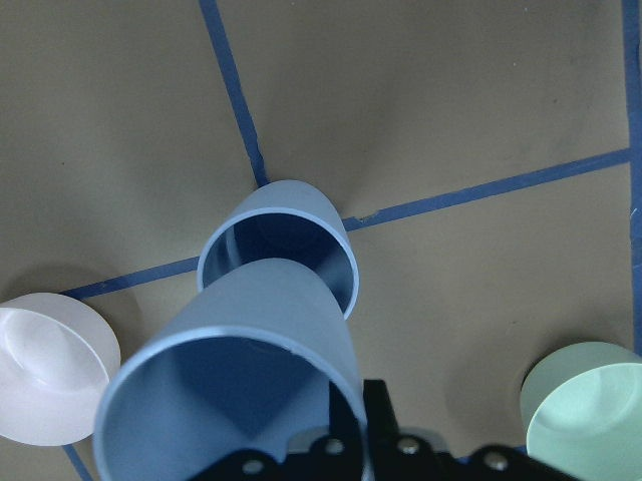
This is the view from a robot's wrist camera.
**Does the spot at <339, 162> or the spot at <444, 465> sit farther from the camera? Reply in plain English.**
The spot at <339, 162>, it's more distant.

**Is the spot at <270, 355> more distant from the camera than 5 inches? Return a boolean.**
true

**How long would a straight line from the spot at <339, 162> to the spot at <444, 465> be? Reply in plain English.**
roughly 8.8 inches

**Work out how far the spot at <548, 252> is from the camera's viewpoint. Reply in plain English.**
Around 13.0 inches.

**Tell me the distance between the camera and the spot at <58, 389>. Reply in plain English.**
14.8 inches.

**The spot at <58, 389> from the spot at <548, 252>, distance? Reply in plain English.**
Just about 15.6 inches.

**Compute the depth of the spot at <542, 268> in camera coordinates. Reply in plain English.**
Close to 13.2 inches.

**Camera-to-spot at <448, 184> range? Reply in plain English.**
It's 12.3 inches away.

